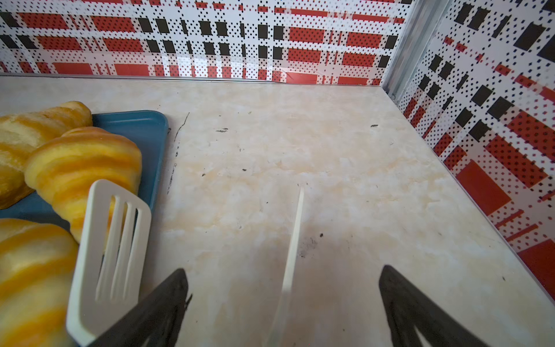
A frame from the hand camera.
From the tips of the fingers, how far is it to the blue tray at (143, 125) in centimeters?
about 27.6cm
